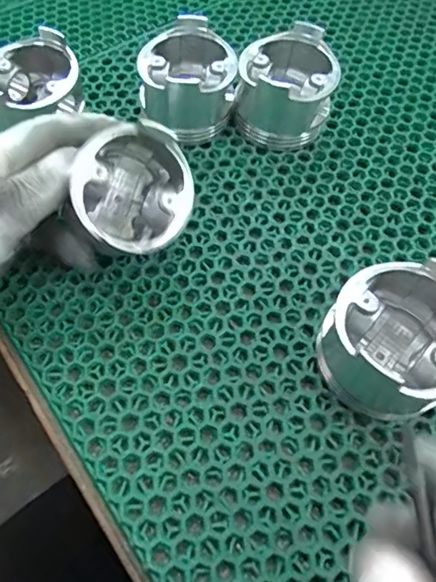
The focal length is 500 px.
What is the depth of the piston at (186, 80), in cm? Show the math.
Edges: (186, 14), (186, 145)
Real size: about 9.6 cm
Apparent size = 145 - 14 = 131 px
Distance = focal length * real size / apparent size = 500 * 9.6 / 131 = 36.6 cm
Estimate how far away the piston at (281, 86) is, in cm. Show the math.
Edges: (295, 21), (295, 150)
Real size: about 9.4 cm
Apparent size = 150 - 21 = 129 px
Distance = focal length * real size / apparent size = 500 * 9.4 / 129 = 36.4 cm
